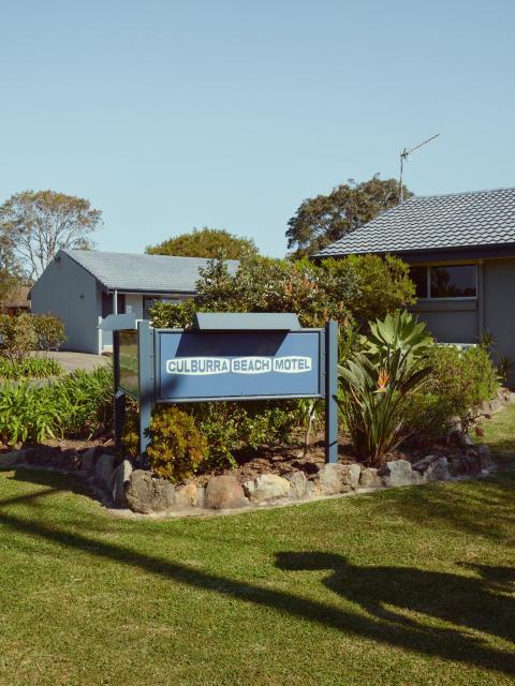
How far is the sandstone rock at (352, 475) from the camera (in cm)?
727.0
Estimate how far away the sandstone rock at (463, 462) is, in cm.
783.6
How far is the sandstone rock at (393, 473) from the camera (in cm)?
739.8
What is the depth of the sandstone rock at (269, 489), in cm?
682.8
